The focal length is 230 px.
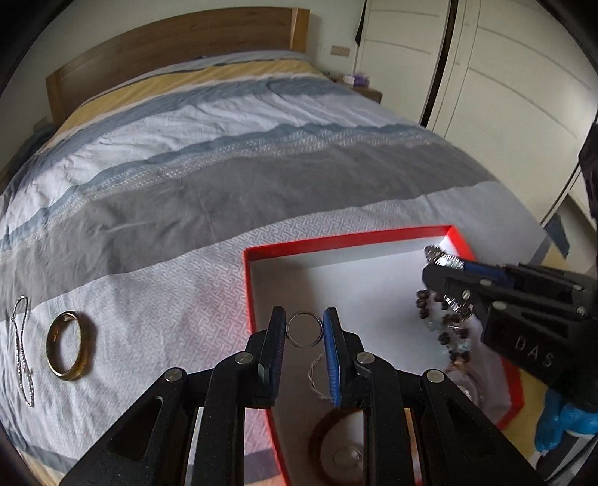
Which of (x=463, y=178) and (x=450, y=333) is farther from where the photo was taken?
(x=463, y=178)

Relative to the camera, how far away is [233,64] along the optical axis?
83.2 cm

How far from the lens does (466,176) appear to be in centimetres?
36.5

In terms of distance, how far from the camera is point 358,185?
0.286 meters

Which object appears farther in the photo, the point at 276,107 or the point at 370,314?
the point at 276,107

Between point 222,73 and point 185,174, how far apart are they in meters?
0.933

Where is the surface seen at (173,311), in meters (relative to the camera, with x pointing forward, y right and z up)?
(0.167, -0.109, -0.047)

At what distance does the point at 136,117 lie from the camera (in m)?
0.487

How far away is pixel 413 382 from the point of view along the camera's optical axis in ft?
0.215

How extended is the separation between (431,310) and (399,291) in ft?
0.123

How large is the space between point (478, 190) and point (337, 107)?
0.448m

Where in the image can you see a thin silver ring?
(304, 330)

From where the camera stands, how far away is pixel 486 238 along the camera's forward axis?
0.255 metres

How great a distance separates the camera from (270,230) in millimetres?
224

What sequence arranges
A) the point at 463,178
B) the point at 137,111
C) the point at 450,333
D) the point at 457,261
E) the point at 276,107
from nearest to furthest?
the point at 457,261 < the point at 450,333 < the point at 463,178 < the point at 276,107 < the point at 137,111

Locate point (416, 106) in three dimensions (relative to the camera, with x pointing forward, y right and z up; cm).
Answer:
(111.6, 70.8, 94.0)

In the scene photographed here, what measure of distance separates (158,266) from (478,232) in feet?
1.310

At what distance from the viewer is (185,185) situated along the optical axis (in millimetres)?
266
